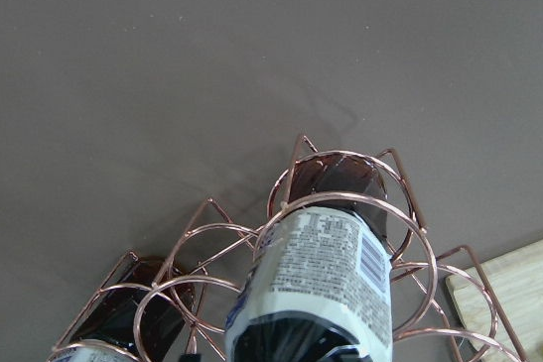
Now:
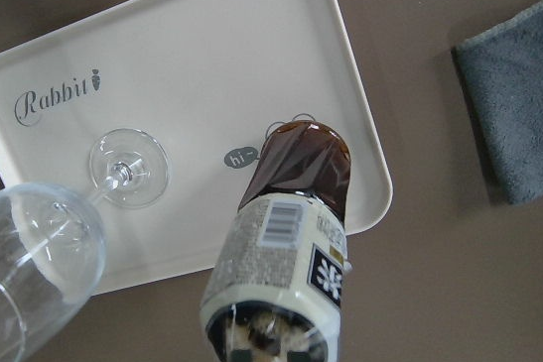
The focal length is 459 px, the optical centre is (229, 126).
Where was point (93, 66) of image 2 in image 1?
out of view
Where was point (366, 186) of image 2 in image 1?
out of view
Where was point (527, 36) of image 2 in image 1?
out of view
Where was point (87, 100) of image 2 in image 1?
out of view
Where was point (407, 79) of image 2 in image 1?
out of view
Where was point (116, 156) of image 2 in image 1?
out of view
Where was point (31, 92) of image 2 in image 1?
out of view
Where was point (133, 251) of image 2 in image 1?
out of view
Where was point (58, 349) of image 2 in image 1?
out of view
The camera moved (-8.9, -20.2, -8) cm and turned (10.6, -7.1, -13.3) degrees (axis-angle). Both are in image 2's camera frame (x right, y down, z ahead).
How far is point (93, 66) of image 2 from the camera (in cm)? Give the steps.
Match in image 1: out of view, so can't triangulate
Depth ≈ 36.6 cm
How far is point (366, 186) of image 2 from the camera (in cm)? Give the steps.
Match in image 1: out of view, so can't triangulate
Depth ≈ 35.1 cm
